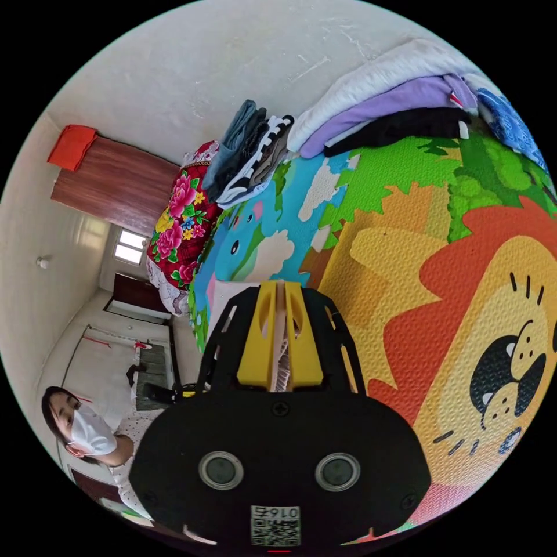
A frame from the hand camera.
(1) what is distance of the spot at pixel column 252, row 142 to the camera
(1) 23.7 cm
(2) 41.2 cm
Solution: 2
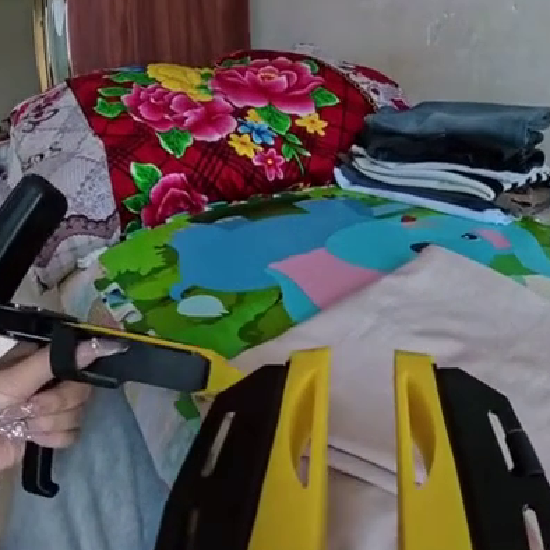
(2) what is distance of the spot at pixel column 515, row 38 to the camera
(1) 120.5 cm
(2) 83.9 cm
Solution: 2
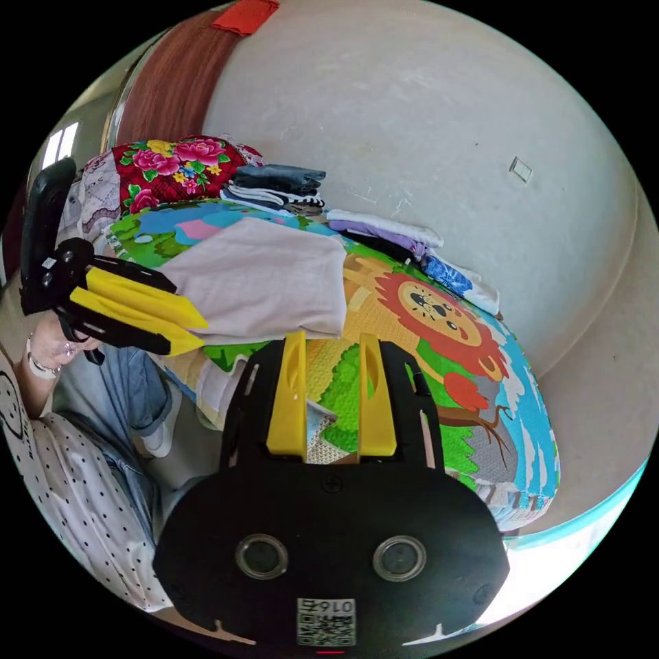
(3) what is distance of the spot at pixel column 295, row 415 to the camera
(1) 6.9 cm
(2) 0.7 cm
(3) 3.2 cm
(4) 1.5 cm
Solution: 1
